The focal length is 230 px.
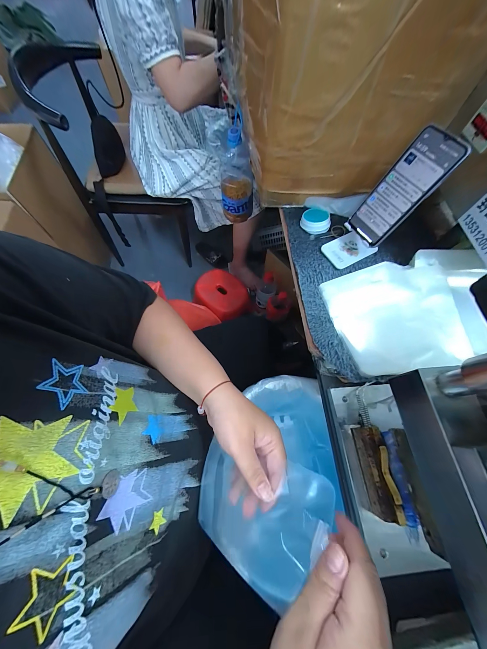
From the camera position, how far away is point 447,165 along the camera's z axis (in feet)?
1.01

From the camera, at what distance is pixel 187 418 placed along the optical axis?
35.7 cm

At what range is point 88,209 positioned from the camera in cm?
96.7

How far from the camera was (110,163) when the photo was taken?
3.184 ft

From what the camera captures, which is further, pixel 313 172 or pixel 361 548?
pixel 313 172

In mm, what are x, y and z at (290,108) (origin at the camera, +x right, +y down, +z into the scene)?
(75, -349, 363)

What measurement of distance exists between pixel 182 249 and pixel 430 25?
3.958 ft

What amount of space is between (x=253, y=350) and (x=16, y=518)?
0.53 meters

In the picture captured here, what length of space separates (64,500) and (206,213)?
103.2 centimetres

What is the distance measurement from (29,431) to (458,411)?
0.36 meters

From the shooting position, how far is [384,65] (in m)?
0.30

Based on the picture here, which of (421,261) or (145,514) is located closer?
(145,514)

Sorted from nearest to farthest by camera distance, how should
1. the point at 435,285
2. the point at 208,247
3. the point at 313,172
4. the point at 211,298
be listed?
the point at 435,285, the point at 313,172, the point at 211,298, the point at 208,247

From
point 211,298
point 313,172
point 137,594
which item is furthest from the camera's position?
point 211,298

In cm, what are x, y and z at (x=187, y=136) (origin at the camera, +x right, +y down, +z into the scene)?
(-20.4, -69.1, 82.8)

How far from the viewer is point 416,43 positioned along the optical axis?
0.29m

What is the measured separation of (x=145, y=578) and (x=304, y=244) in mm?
550

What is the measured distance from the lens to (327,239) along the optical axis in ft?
1.54

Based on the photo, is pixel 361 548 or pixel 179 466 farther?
pixel 179 466

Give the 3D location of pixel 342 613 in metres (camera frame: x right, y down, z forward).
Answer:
(0.069, 0.203, 0.158)

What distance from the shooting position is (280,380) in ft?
1.69

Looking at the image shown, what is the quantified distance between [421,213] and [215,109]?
98.1 cm

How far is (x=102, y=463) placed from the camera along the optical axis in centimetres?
23.6
